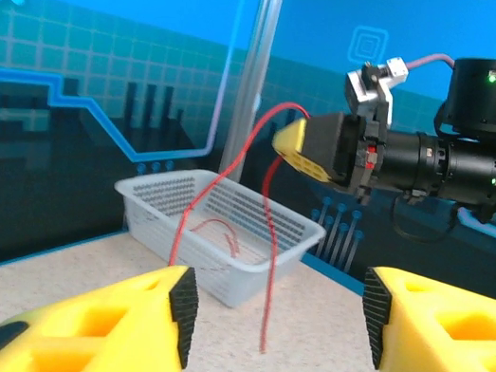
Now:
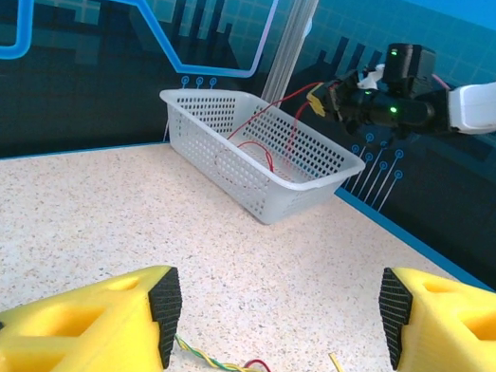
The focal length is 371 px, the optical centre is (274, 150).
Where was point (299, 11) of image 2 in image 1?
[246, 89]
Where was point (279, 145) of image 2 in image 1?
[241, 220]
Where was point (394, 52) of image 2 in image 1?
moved
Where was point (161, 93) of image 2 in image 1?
[116, 184]
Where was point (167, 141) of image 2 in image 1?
[126, 231]
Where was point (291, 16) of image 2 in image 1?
[240, 94]
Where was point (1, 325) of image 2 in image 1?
on the gripper
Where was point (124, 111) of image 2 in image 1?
[80, 207]
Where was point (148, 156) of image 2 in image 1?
[107, 250]
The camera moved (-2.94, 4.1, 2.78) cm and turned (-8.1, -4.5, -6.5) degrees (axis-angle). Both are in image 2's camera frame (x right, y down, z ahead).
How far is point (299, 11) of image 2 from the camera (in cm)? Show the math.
Match in image 1: (246, 89)
Lens distortion: small
With the camera's turn undone = (246, 89) rotated by (8.1, 4.5, 6.5) degrees = (285, 33)
Shift in y = 33 − 11 = 22 px
Pixels from centre = 33 − 150 = -117 px
Depth = (focal length × move down − pixels from centre × move ahead) ÷ shift = (371 × 4.1 − (-117) × 2.78) ÷ 22 = (1521.1 − (-325.26)) ÷ 22 = 1846.36 ÷ 22 = 83.9 cm
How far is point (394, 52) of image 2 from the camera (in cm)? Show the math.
Match in image 1: it moved, so can't triangulate
Depth ≈ 54.1 cm
